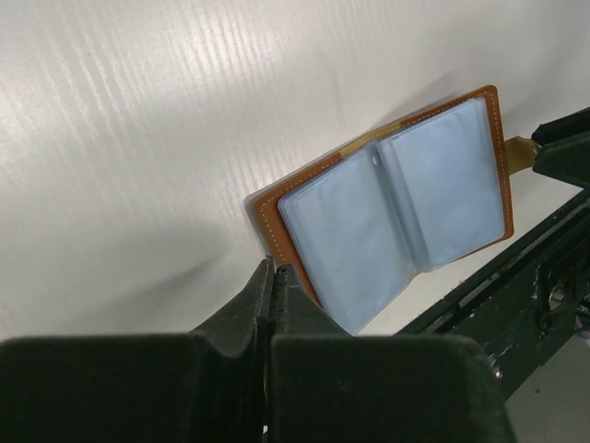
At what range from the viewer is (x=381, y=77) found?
7.91 inches

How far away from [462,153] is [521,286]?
0.19m

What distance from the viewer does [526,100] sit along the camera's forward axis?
273 millimetres

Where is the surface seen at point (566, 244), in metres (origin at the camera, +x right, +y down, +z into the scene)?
(0.263, 0.018, 0.349)

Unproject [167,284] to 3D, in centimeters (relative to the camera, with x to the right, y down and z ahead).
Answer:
(-5.9, 2.7, 16.3)

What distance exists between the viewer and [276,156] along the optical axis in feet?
0.58

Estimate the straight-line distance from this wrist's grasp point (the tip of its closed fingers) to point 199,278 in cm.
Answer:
4.5

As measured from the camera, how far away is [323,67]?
0.597 feet

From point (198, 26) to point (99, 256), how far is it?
0.10m

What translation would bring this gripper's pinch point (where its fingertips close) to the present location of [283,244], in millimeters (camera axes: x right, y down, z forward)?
(-1, -10, 32)

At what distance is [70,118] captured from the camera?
13.3cm

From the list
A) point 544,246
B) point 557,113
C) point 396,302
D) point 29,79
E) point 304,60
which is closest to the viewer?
point 29,79

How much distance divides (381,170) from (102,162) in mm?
138

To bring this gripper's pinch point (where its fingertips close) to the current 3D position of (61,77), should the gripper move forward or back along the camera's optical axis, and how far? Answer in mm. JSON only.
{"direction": "back", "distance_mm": 19}

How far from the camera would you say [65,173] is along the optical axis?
136mm

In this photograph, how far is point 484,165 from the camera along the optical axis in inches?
8.14

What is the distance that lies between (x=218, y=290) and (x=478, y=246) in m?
0.16

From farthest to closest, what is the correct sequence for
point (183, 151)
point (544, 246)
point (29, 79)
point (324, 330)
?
point (544, 246), point (183, 151), point (29, 79), point (324, 330)

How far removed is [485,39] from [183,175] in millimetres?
218

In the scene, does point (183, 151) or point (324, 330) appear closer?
point (324, 330)

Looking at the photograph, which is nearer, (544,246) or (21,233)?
(21,233)

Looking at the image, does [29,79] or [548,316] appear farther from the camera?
[548,316]

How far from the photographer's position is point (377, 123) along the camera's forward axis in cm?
20.6

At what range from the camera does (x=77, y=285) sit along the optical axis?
145 millimetres

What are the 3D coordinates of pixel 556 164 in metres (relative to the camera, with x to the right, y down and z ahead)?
(0.131, -0.031, 0.181)

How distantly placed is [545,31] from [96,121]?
313 millimetres

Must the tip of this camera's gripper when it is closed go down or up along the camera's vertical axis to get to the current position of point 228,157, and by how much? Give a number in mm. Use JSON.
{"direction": "up", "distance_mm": 50}
